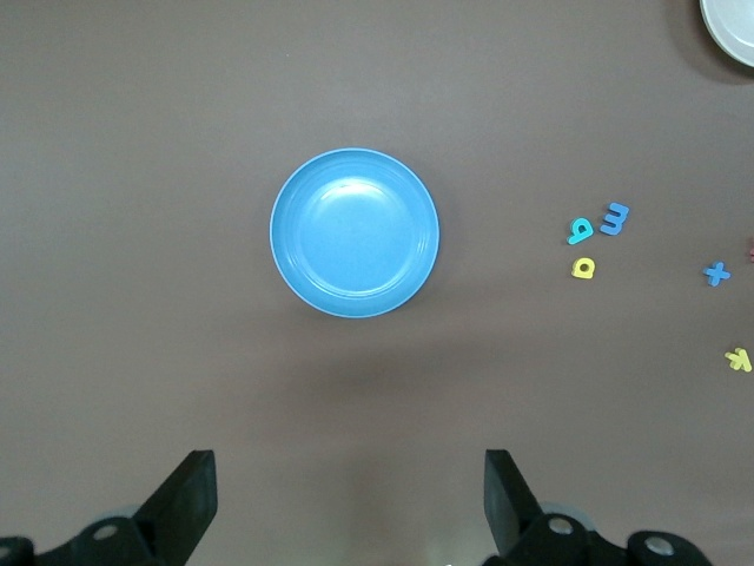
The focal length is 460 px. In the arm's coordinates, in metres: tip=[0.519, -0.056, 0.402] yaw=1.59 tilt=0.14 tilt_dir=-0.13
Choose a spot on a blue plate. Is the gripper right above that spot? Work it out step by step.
Blue plate: at (355, 229)
Where the gripper would land: (379, 264)
Gap right in the picture ≈ -0.028 m
Gap up in the picture ≈ 0.043 m
Picture right, in the arm's axes = (cos(yaw), sin(yaw)) = (cos(1.59), sin(1.59)) = (-0.019, 1.000)
Picture up, in the arm's axes = (-sin(yaw), cos(yaw)) = (-1.000, -0.019)
Move = gap right · picture right + gap up · picture up = -0.028 · (-0.019, 1.000) + 0.043 · (-1.000, -0.019) = (-0.042, -0.029) m
Target = tip + move = (0.519, -0.056) + (-0.042, -0.029) = (0.477, -0.085) m
Length of the move = √((-0.042)² + (-0.029)²) = 0.051 m
Lined up (within 0.02 m)? 0.051 ≥ 0.02, so no
